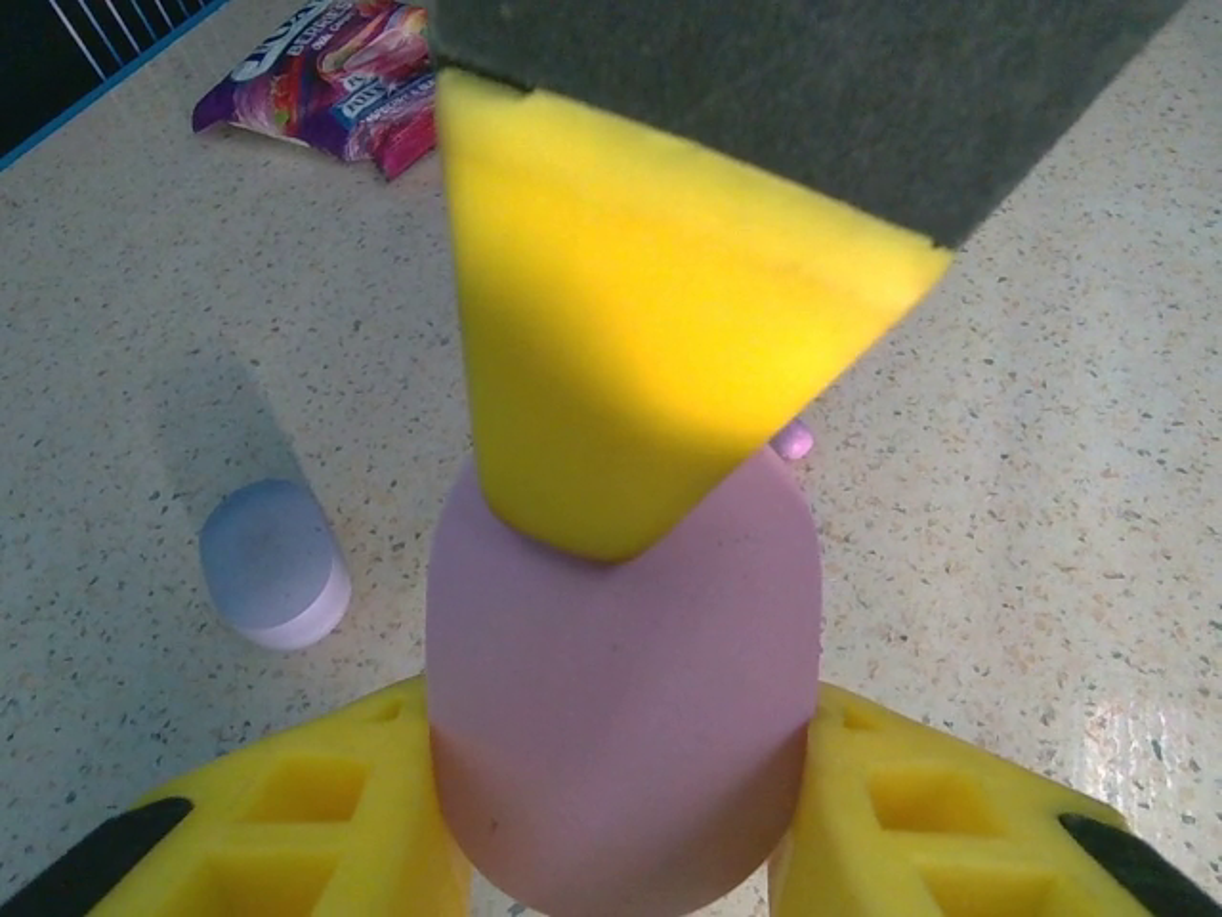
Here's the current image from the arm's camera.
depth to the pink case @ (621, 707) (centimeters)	7.2
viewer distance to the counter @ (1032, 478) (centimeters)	26.3
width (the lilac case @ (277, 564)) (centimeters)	4.2
